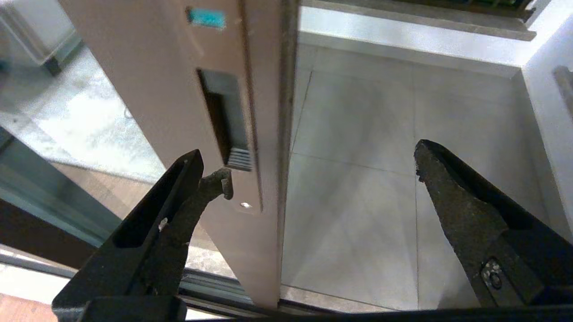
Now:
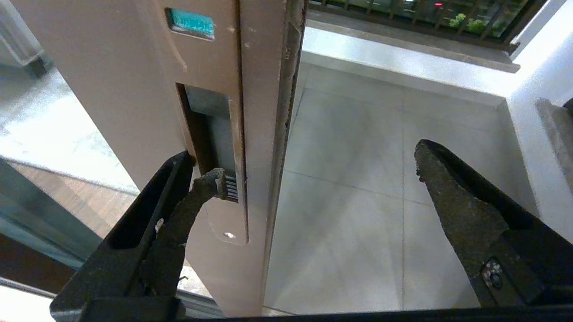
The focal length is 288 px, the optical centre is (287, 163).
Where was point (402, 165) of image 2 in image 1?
[416, 140]
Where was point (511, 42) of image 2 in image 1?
[526, 8]
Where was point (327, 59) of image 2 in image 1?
[337, 39]
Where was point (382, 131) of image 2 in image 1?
[396, 107]
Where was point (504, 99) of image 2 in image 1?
[519, 69]
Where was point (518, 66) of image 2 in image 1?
[534, 33]
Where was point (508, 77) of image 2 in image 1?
[523, 45]
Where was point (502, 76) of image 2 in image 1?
[516, 45]
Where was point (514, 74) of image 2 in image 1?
[529, 42]
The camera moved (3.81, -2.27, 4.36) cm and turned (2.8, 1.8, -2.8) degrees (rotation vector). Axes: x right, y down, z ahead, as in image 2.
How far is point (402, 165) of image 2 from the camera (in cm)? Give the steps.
Same point in image 1: (416, 140)
Lens distortion: small
With the camera's turn undone = (416, 140) rotated by (-2.8, -1.8, 2.8) degrees = (406, 160)
Shift in y = 160 − 165 = -5 px, too small to triangulate
Depth by eye ≈ 132.1 cm
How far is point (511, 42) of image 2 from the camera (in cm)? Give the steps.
Same point in image 1: (526, 8)
Lens distortion: small
With the camera's turn undone = (526, 8) rotated by (-2.8, -1.8, 2.8) degrees = (512, 40)
Shift in y = 40 − 42 = -2 px, too small to triangulate
Depth by eye ≈ 148.9 cm
